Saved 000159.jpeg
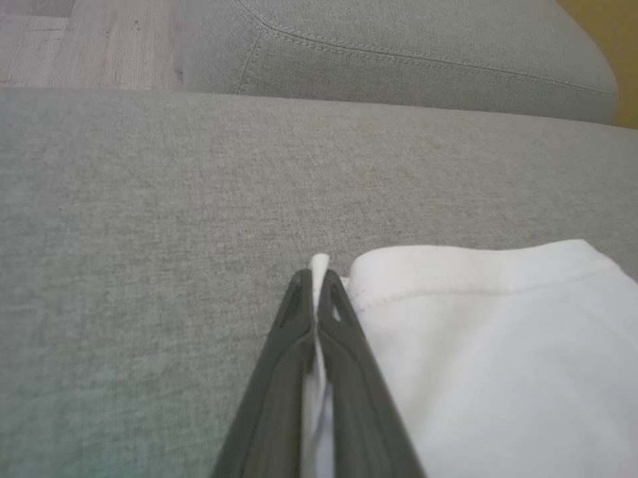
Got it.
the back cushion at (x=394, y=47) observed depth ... 30.4 centimetres
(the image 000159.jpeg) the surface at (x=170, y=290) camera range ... 9.1 centimetres
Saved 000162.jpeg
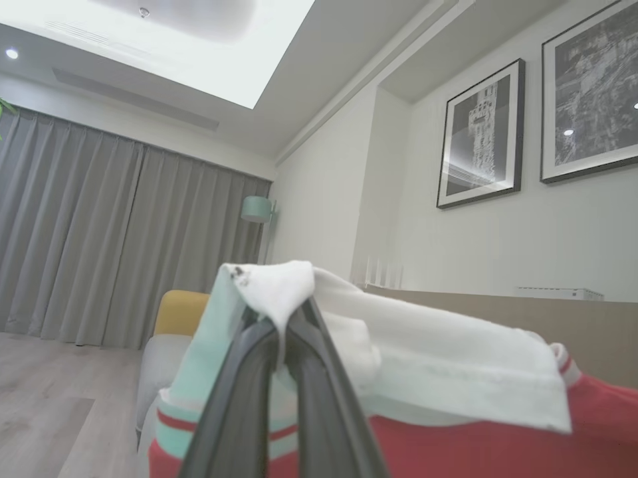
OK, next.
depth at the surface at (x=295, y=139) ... 320.7 centimetres
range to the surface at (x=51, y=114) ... 279.9 centimetres
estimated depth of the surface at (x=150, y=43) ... 236.3 centimetres
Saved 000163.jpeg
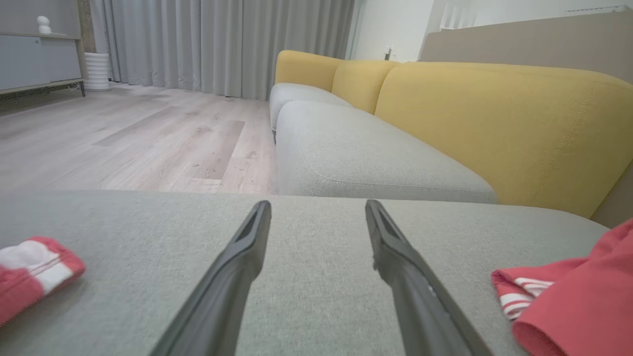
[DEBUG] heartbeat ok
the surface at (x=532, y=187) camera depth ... 63.0 centimetres
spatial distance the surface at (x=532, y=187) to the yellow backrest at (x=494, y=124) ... 22.4 centimetres
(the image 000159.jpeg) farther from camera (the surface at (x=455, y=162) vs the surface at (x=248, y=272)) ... the surface at (x=455, y=162)
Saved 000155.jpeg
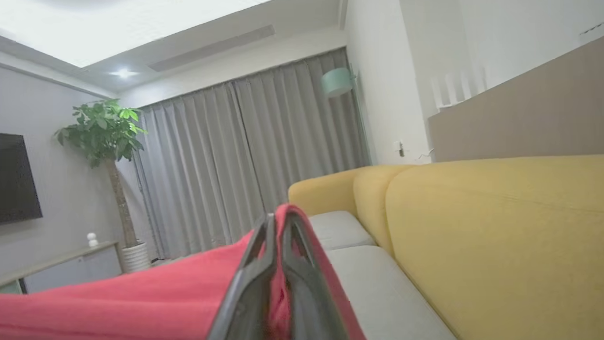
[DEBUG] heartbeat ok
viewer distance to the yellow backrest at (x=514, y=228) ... 45.0 centimetres
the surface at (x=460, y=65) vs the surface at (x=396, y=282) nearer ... the surface at (x=396, y=282)
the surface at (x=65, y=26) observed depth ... 244.4 centimetres
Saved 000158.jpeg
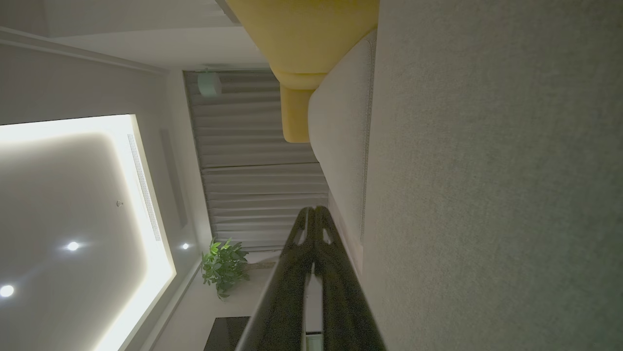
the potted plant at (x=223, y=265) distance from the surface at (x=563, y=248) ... 374.7 centimetres
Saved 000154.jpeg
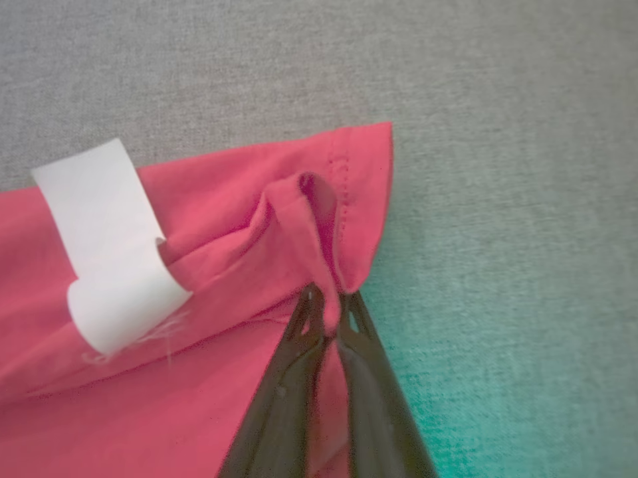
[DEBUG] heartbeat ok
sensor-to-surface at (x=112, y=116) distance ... 12.8 centimetres
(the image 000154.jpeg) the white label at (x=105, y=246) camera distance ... 9.3 centimetres
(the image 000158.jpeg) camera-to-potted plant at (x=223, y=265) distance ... 344.4 centimetres
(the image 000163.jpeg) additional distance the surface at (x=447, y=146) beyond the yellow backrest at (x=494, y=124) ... 18.6 centimetres
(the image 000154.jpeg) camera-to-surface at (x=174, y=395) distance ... 9.1 centimetres
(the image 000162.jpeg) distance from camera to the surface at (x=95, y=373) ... 200.3 centimetres
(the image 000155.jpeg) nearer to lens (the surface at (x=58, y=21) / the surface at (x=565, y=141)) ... the surface at (x=565, y=141)
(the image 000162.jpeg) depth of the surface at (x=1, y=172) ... 256.8 centimetres
